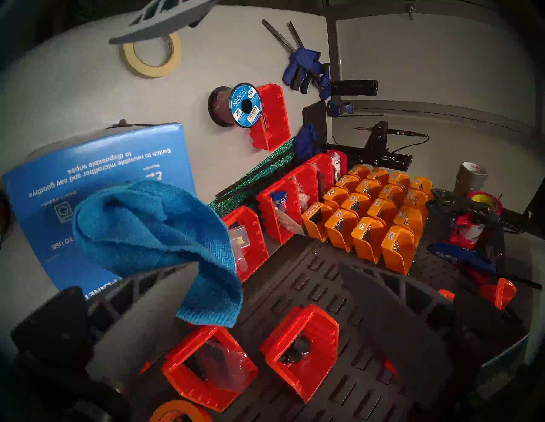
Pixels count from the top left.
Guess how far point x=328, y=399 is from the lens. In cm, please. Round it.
30 centimeters
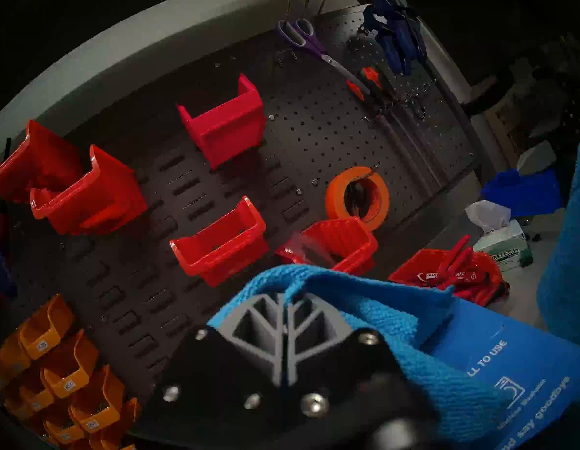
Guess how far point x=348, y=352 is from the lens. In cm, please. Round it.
7 centimeters
